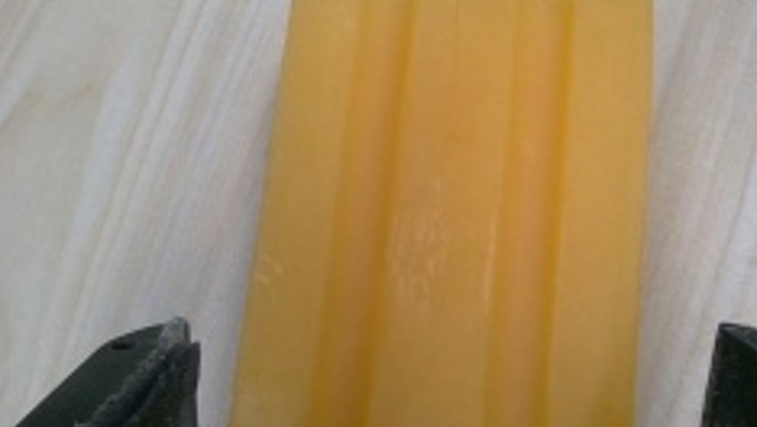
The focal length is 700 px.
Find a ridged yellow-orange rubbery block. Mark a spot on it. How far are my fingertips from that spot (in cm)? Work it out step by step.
Where the fingertips would meet: pixel (448, 367), depth ≈ 11.4 cm
Ridged yellow-orange rubbery block: pixel (448, 240), depth ≈ 12.6 cm
Forward = object depth - fingertip depth = 12.6 - 11.4 = 1.2 cm
Right of the fingertips ≈ 0.1 cm
Down from the fingertips ≈ -2.2 cm
Straight-line distance = sqrt(forward^2 + right^2 + down^2) = sqrt(1.2^2 + 0.1^2 + (-2.2)^2) = 2.5 cm
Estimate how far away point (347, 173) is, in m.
0.132
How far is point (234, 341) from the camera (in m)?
0.161
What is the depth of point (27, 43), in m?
0.183
